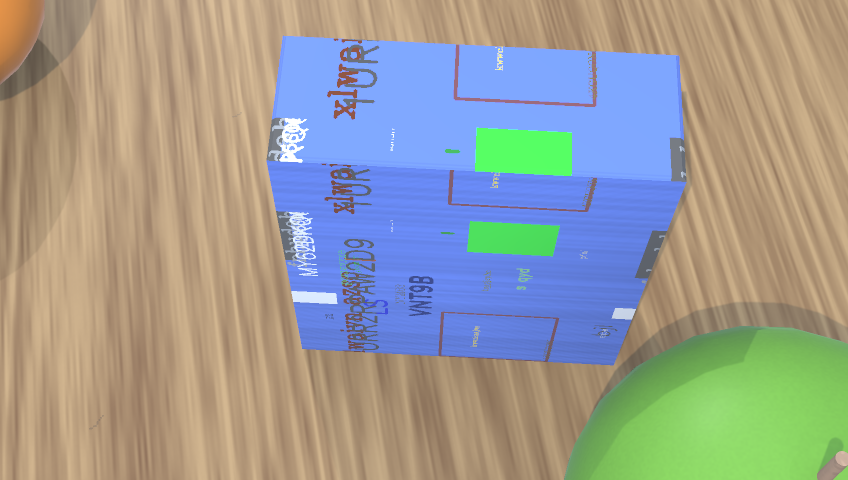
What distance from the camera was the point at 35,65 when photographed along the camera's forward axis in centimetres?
33.7

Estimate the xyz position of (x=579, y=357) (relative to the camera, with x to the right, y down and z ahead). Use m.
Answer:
(0.037, 0.028, 0.293)

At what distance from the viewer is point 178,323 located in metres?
0.301

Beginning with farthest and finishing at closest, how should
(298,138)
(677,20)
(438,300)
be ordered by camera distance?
(677,20), (438,300), (298,138)

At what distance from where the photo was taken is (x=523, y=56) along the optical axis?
0.231 meters

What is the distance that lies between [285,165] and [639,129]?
6.5cm

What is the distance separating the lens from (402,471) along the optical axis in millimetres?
284

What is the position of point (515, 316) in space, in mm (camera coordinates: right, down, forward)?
(21, 17, 275)

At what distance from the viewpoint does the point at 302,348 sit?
0.975 feet

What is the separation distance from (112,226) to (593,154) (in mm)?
145

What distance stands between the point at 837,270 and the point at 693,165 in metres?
0.046

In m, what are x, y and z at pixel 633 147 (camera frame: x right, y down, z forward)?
(0.038, -0.017, 0.222)

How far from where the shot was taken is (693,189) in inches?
12.65

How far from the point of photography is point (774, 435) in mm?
211

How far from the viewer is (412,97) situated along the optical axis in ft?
0.744

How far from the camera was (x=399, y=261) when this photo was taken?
25.3 centimetres

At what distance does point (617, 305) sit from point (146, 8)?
166 mm

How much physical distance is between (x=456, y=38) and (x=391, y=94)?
0.398ft

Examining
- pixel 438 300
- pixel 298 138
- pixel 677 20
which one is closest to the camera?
pixel 298 138

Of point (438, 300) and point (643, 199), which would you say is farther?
point (438, 300)

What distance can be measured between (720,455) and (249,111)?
0.561 ft

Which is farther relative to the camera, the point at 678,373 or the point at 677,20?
the point at 677,20
